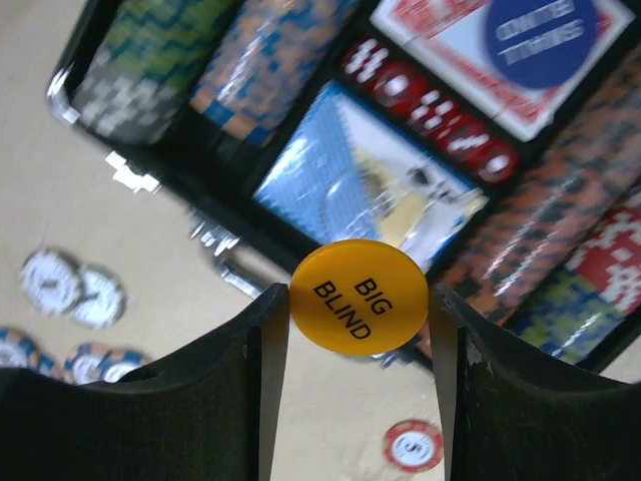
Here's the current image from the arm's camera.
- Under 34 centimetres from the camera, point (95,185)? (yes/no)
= Yes
